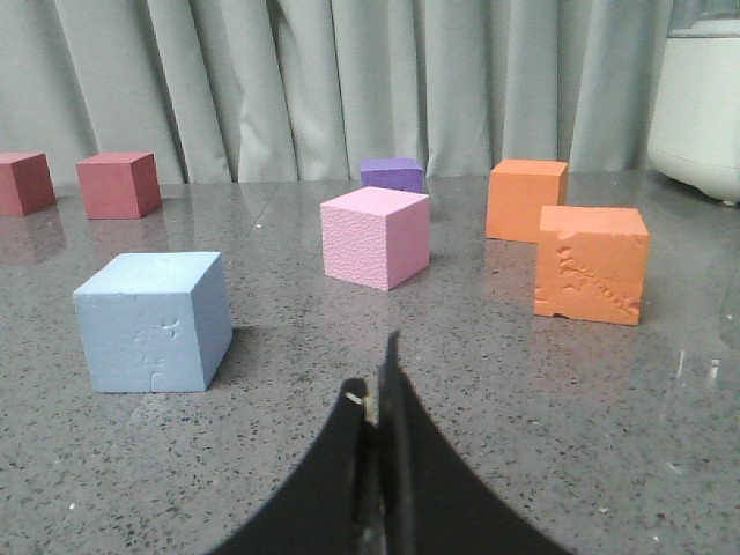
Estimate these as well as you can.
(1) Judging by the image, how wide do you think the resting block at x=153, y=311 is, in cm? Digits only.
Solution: 8.3
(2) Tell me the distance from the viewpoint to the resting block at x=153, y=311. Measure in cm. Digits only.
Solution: 29.1
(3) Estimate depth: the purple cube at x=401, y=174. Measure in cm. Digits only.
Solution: 54.1
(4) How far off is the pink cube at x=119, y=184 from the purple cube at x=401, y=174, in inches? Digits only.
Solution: 11.8
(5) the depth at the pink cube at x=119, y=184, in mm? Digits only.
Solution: 603
